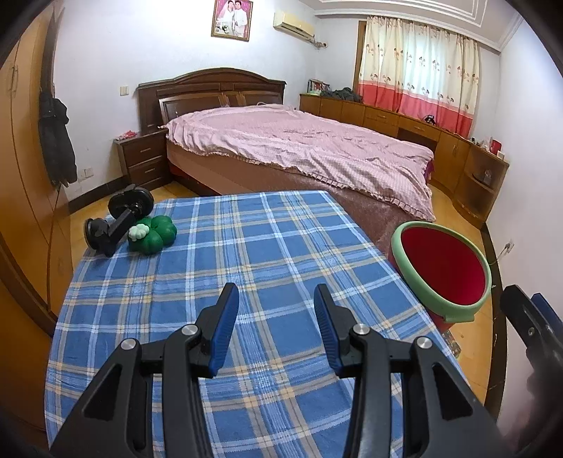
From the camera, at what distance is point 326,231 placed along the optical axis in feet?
1.337

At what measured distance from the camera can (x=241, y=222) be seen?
0.415m

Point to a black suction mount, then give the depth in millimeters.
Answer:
(118,220), 320 millimeters

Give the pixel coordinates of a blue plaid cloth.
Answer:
[246, 254]

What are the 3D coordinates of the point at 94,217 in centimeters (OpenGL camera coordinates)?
(-154.7, 13.5, -132.1)

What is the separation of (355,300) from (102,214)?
191.7 cm

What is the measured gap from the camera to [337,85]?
2.955 meters

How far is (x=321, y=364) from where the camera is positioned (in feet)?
0.673

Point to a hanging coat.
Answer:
(56, 141)

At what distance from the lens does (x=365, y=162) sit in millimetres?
923

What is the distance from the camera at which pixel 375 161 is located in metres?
0.956

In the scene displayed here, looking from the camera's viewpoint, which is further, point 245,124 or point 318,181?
point 245,124

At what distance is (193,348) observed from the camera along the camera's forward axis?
0.069 metres

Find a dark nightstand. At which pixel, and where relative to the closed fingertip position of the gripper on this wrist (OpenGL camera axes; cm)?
[144, 162], offset (-113.6, 63.3, -137.8)

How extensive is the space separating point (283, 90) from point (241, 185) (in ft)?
7.924

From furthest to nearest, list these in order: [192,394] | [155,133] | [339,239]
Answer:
1. [155,133]
2. [339,239]
3. [192,394]

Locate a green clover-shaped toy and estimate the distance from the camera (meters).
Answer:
[153, 233], 0.326 meters

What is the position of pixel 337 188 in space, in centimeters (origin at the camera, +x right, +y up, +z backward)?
(23.5, 18.2, -84.1)

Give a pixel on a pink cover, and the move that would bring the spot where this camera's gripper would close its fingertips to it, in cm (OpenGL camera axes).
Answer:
(299,148), offset (10.4, 46.2, -90.1)

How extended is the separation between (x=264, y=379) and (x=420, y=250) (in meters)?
0.446

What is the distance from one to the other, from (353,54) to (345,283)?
3871mm

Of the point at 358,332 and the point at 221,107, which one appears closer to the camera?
the point at 358,332

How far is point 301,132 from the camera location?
1494 millimetres
